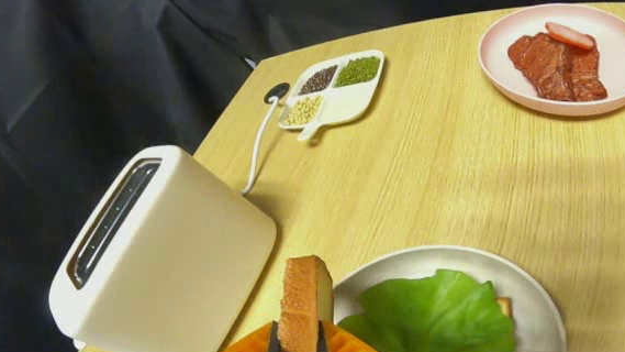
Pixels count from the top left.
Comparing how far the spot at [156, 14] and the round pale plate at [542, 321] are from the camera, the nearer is the round pale plate at [542, 321].
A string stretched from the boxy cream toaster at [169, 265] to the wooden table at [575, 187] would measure 33.0 centimetres.
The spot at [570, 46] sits 26.5 centimetres from the camera.
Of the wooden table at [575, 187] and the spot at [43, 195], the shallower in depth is the wooden table at [575, 187].
